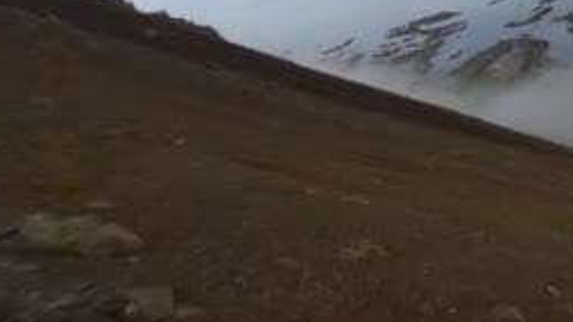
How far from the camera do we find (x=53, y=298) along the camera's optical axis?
6117 millimetres

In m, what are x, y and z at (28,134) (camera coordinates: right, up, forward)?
(-6.05, 0.56, 15.89)

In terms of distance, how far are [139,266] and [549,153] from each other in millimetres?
48997

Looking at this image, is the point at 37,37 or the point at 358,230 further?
the point at 37,37

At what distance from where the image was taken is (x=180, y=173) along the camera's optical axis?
1383cm

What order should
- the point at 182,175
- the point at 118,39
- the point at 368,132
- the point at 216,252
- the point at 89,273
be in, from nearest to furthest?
the point at 89,273 → the point at 216,252 → the point at 182,175 → the point at 368,132 → the point at 118,39

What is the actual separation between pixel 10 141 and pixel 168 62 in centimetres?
2814

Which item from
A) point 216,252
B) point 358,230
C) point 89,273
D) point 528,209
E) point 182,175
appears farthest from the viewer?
point 528,209

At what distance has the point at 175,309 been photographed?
20.7ft

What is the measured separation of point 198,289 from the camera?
7071 millimetres

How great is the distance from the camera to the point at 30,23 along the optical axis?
41.0 m

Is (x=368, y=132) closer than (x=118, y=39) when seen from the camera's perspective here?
Yes

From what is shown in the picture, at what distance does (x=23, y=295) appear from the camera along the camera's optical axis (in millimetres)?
6134

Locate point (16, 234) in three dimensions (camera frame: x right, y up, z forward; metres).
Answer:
(-3.14, -0.92, 7.84)

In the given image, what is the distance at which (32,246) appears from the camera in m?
7.54

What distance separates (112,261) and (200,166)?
766cm

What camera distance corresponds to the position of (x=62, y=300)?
6.08 metres

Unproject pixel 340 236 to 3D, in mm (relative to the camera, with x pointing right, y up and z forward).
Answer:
(1001, -1349, 10233)

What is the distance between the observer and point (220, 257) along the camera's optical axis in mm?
8252

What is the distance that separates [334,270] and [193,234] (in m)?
2.18

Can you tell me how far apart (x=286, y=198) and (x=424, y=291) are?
5.14 meters

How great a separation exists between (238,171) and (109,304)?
9601 millimetres

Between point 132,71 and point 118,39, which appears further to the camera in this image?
point 118,39
